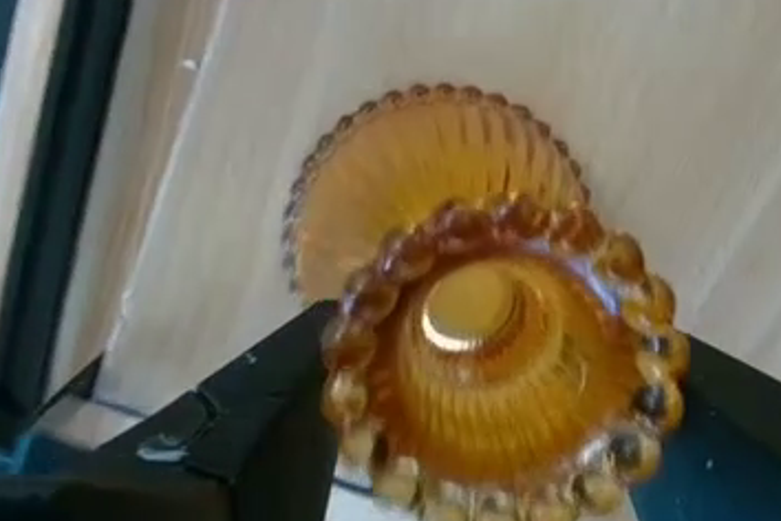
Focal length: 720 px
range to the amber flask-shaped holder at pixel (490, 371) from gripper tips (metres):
0.022
